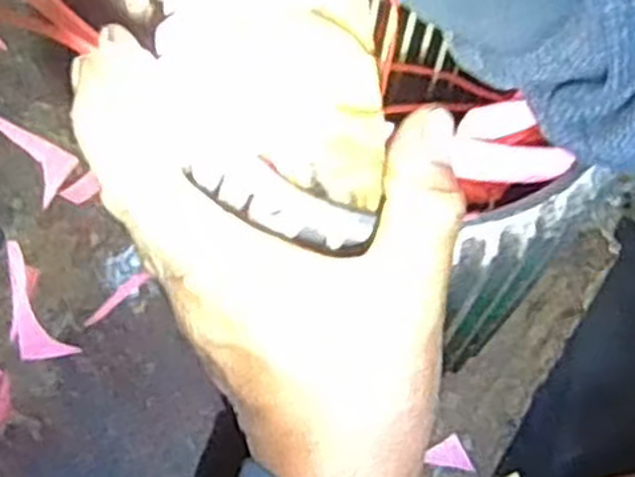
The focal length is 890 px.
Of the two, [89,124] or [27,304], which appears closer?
[89,124]

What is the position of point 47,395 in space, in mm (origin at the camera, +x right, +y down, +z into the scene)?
(-160, 92, 515)

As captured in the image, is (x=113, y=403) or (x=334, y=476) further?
(x=113, y=403)

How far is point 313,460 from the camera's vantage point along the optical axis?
10.86 inches

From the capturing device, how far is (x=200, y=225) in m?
0.28

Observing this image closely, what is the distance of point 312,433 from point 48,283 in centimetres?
31.0

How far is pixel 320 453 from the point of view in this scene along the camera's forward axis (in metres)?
0.28

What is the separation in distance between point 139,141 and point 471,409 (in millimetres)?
304

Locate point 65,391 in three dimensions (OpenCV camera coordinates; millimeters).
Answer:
(-149, 90, 517)

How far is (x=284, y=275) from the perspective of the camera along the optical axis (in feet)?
0.91

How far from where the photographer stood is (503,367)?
52.6cm

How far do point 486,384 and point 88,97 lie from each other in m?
0.32

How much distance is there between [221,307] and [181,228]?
27mm

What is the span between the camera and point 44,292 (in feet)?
1.75

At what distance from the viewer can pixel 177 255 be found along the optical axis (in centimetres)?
27.3

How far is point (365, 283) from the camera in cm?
27.6

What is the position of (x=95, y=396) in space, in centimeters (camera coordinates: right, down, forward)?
(-13.1, 9.3, 51.6)

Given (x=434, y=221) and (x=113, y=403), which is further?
(x=113, y=403)

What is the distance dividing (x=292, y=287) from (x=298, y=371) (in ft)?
0.09

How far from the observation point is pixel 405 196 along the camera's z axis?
276mm

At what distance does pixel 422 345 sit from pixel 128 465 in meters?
0.28
